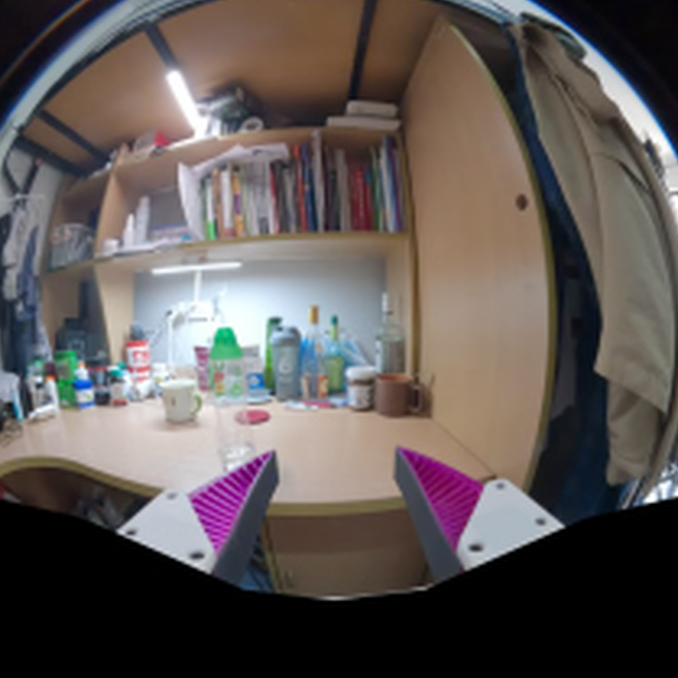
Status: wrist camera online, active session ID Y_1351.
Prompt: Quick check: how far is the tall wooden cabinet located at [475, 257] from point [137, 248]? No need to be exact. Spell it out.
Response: Seventy-seven centimetres

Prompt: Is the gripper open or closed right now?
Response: The gripper is open, with a wide gap between its two fingers.

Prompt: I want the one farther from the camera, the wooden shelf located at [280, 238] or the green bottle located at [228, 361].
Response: The wooden shelf

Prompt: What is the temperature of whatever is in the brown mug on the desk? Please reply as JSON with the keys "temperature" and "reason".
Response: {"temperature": null, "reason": "A photo can't show how hot or cold the mug's contents are, so I can't tell."}

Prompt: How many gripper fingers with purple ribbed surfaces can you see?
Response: Two fingers.

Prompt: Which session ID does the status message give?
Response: The status message gives the session ID Y_1351.

